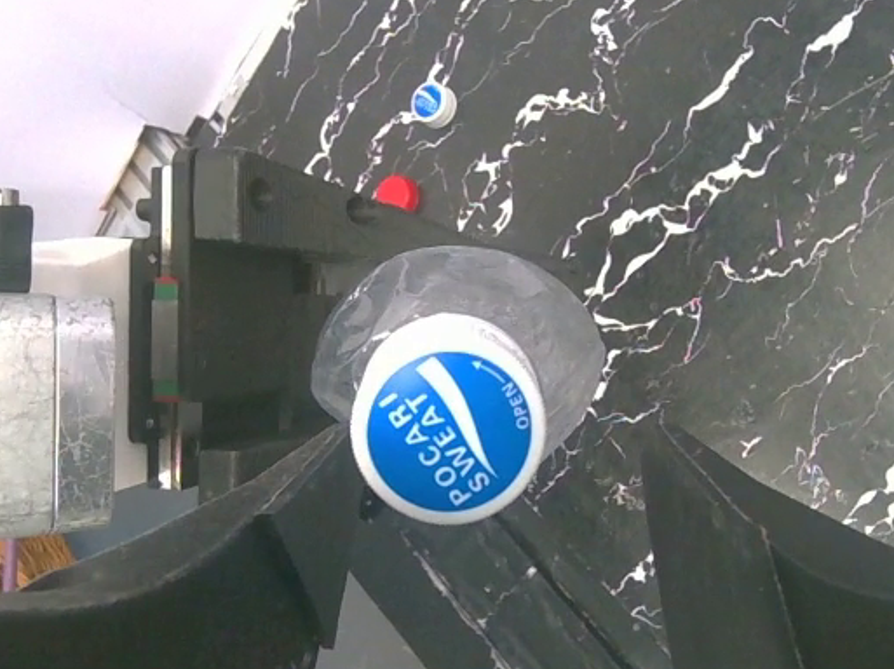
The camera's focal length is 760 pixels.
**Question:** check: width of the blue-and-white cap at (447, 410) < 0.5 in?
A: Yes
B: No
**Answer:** B

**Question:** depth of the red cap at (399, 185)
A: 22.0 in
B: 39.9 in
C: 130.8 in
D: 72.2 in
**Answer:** A

